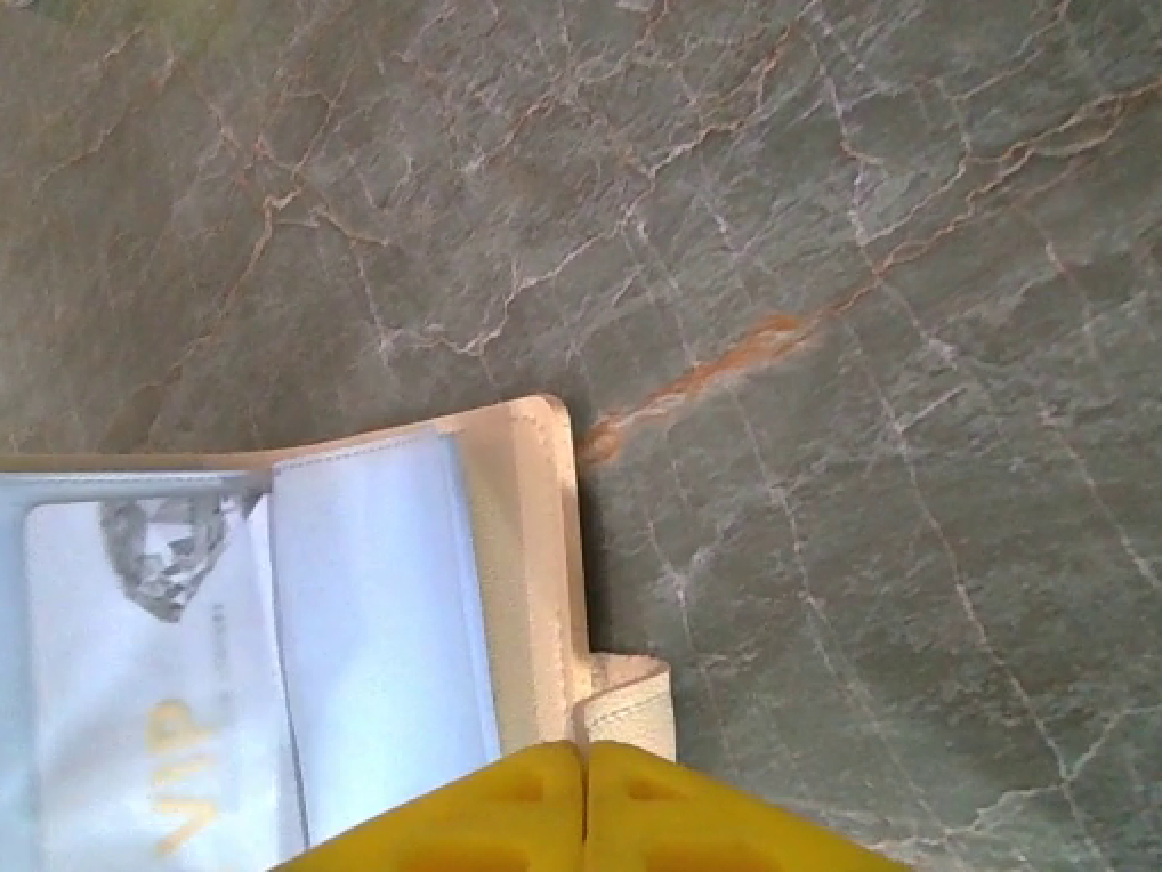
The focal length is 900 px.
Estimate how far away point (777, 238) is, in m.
0.12
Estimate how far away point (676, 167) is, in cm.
13.1
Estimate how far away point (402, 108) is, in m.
0.17
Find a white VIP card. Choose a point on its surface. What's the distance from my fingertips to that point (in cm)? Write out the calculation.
Where the fingertips would meet: at (594, 789), depth ≈ 9.3 cm
White VIP card: at (167, 774), depth ≈ 15.2 cm
Ahead = object depth - fingertip depth = 15.2 - 9.3 = 5.9 cm
Right of the fingertips ≈ -7.3 cm
Down from the fingertips ≈ 2.0 cm
Total distance = √(ahead² + right² + down²) = √(5.9² + (-7.3)² + 2.0²) = 9.6 cm
